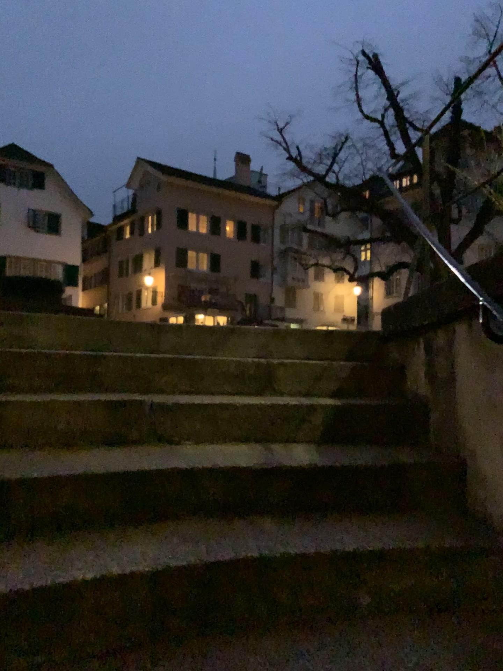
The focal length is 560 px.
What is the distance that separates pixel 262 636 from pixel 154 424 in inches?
32.4

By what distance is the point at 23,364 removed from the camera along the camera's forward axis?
2.07 metres

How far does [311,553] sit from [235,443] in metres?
0.58

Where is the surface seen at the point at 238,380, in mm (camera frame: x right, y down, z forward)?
(-52, 225, 2434)

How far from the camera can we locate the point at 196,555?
140 cm

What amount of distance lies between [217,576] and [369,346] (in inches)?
67.4

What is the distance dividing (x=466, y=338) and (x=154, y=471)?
1.12 metres

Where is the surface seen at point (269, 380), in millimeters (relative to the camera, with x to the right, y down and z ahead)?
(86, 229, 2482)

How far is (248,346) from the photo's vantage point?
276 cm

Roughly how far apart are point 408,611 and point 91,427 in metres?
1.10

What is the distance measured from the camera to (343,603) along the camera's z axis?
58.0 inches

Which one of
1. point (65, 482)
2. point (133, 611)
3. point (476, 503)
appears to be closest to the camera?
point (133, 611)

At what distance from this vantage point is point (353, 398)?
7.95 feet

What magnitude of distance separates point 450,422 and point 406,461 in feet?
0.75

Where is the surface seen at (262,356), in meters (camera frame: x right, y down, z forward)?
(0.05, 0.13, 2.67)

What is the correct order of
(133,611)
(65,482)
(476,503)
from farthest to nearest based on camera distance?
1. (476,503)
2. (65,482)
3. (133,611)

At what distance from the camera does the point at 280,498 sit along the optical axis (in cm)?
179

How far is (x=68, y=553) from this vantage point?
1.40 meters

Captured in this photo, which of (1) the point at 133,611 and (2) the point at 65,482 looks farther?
(2) the point at 65,482

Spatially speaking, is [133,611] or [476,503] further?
[476,503]

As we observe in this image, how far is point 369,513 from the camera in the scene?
183 cm

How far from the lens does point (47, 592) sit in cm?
120
